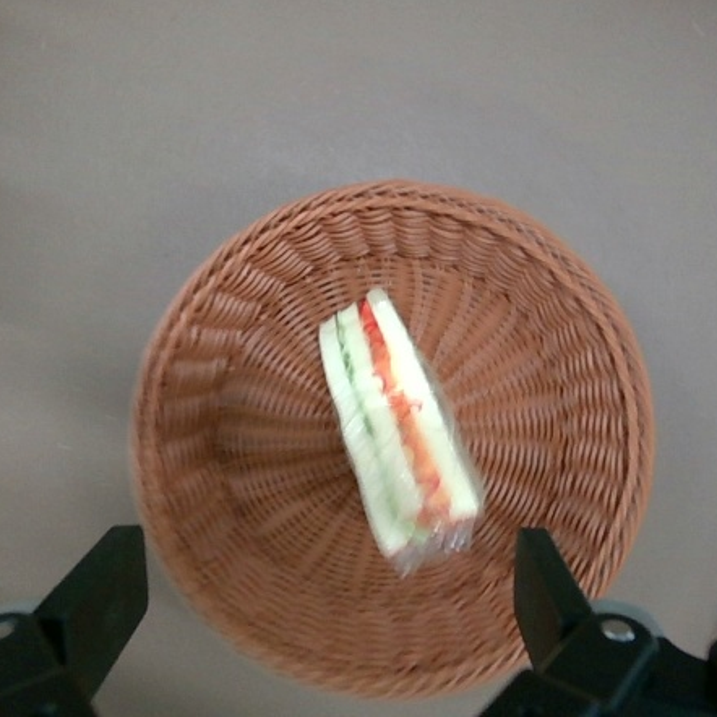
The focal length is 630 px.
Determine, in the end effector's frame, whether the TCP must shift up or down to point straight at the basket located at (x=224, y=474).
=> In the gripper's own frame, pointing straight at the basket located at (x=224, y=474) requires the gripper to move down.
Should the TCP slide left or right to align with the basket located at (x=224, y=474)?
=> To line up with the basket located at (x=224, y=474), the gripper must shift left.
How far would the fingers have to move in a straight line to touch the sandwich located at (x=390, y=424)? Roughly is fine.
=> The gap between the jaw tips and the sandwich located at (x=390, y=424) is about 0.15 metres.
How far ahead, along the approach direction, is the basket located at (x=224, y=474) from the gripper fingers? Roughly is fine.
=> In the pointing direction, the distance still to close between the jaws and the basket located at (x=224, y=474) is 0.22 metres.
